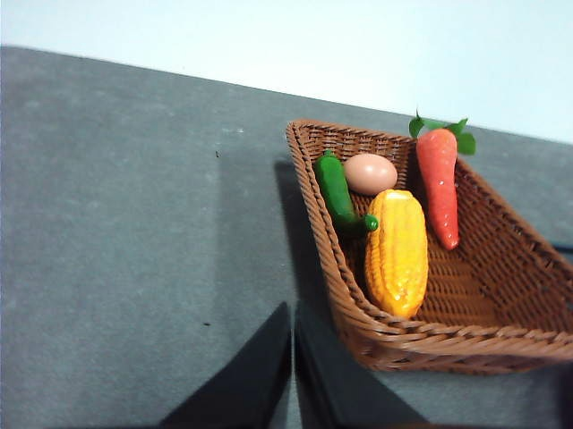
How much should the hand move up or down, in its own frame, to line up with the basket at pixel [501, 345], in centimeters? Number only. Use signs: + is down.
7.2
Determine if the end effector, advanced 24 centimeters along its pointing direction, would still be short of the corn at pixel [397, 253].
Nope
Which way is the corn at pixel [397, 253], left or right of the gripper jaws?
right
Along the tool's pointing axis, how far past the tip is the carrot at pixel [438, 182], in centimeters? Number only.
29.2
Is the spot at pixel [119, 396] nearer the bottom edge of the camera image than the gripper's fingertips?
Yep
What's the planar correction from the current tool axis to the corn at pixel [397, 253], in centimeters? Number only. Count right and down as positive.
(7.2, 5.4)
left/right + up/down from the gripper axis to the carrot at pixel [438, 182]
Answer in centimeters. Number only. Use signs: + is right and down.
(14.6, 4.3)
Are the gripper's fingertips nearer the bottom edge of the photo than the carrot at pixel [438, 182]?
Yep
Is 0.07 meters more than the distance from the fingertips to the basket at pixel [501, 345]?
Nope
